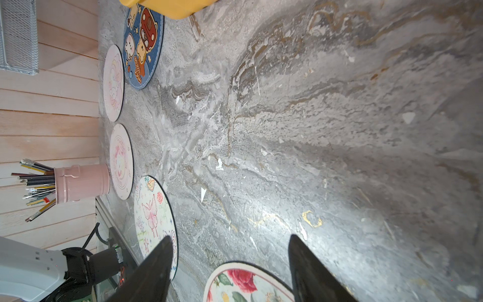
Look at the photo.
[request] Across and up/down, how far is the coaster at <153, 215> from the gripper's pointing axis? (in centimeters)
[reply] 15.5 centimeters to the left, 16.3 centimeters down
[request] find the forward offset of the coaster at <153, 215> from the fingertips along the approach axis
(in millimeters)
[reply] 173 millimeters
